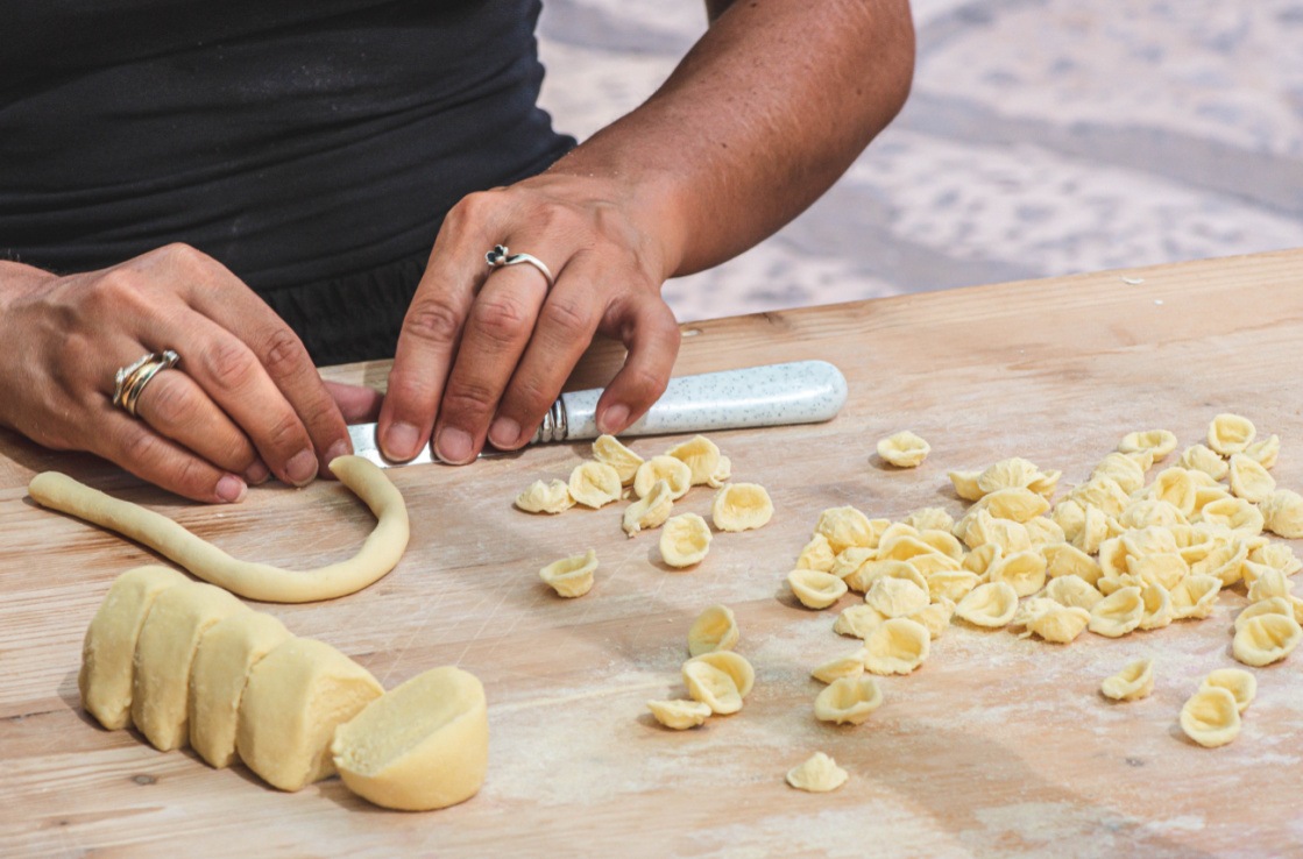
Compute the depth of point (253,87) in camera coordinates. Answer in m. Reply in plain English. The z-distance from the camera to point (253,87) is 0.873m.
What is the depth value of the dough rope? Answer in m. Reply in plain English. By my estimate, the dough rope is 0.703m from the camera.
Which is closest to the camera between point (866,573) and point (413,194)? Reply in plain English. Of point (866,573) and point (413,194), the one in front from the camera's view is point (866,573).
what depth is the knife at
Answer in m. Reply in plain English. The camera sees the knife at a depth of 0.794m.
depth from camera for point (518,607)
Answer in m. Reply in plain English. The scene depth at point (518,607) is 0.697m.
